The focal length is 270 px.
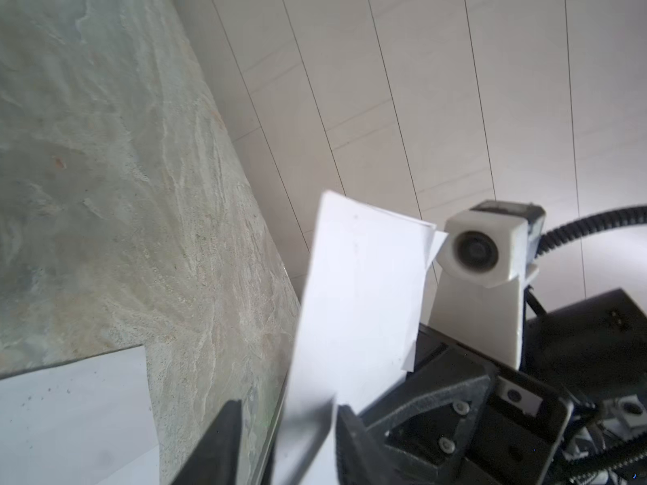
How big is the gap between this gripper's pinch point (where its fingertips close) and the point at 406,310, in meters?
0.062

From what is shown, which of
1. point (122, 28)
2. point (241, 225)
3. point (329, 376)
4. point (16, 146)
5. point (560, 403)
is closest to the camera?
point (329, 376)

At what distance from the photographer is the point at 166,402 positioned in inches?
9.75

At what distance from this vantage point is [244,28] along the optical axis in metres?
0.523

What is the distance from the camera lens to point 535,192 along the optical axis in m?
0.566

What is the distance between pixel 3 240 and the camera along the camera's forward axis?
16.4cm

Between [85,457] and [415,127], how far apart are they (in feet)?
2.039

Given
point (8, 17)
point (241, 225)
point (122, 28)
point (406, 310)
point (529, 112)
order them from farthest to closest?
1. point (529, 112)
2. point (241, 225)
3. point (122, 28)
4. point (8, 17)
5. point (406, 310)

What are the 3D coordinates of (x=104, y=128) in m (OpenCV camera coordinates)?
(-0.234, -0.114, 0.267)

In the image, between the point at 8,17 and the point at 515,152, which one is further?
the point at 515,152

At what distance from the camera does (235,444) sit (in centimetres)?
7.2

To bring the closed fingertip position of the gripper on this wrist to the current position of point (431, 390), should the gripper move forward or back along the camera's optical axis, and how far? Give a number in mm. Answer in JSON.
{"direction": "forward", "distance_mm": 38}

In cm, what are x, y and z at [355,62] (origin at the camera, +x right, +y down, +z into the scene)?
(5.3, -30.5, 52.4)

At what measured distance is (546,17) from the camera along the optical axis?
48.0 centimetres

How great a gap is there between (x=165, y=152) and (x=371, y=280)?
1.182 ft

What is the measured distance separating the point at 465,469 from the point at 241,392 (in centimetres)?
29.5

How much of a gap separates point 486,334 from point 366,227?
11.8 cm

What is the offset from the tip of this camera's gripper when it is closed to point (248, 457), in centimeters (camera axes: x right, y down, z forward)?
(-8.7, 21.3, 24.7)

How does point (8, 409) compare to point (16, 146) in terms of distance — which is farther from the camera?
point (16, 146)

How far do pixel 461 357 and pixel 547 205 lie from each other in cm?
55.6

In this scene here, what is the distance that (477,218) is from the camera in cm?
15.1

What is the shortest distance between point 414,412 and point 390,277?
0.210 ft

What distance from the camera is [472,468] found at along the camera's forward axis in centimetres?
14.7

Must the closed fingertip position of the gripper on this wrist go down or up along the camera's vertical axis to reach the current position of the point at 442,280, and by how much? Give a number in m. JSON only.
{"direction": "up", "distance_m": 0.033}

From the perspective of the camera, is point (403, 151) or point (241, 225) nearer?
point (241, 225)

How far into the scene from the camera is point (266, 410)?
40.2 cm

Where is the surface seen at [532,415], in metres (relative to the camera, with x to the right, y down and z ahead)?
(0.103, 0.081, 0.146)
